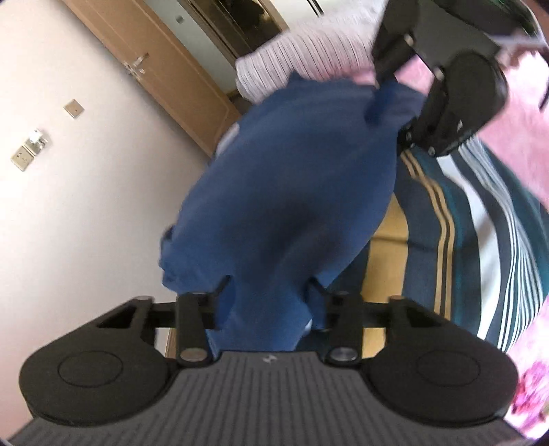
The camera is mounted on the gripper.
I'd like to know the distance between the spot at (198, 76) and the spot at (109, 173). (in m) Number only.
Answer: 1.317
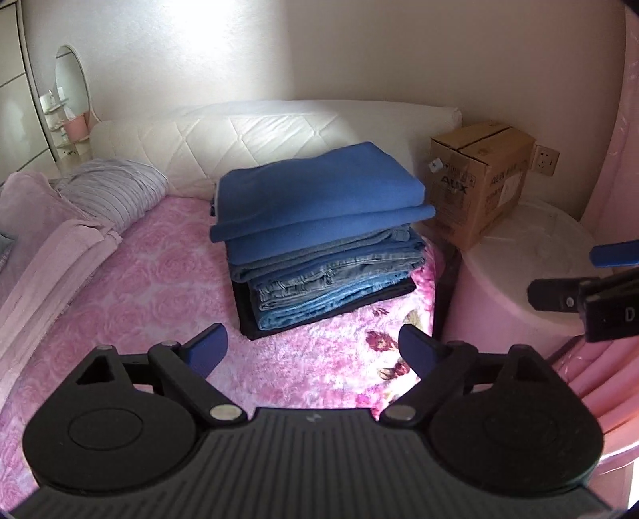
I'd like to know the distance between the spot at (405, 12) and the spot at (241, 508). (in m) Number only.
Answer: 0.841
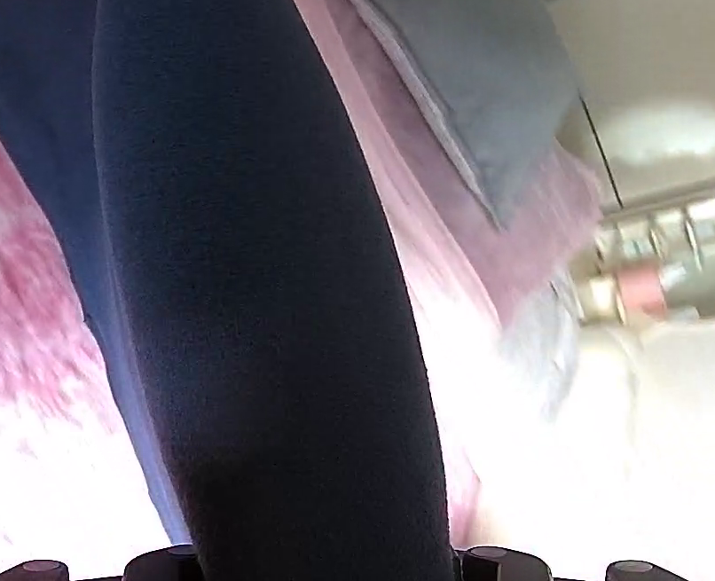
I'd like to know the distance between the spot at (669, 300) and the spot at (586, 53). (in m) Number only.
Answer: 0.859
